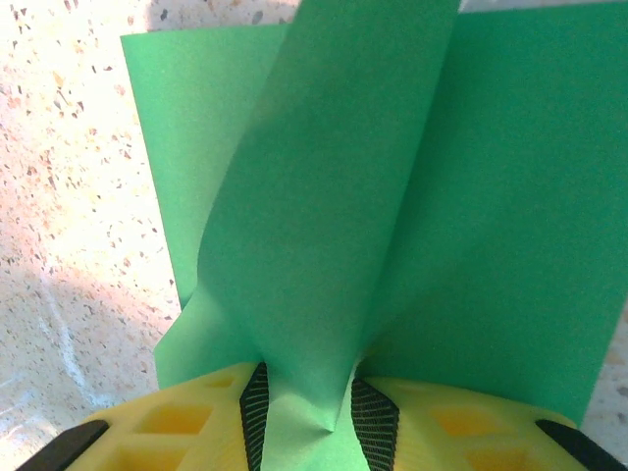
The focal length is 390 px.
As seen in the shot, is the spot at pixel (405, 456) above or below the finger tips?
Below.
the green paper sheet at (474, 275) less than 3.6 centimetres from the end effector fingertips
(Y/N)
N.
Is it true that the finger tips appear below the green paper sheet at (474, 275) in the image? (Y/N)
Y.
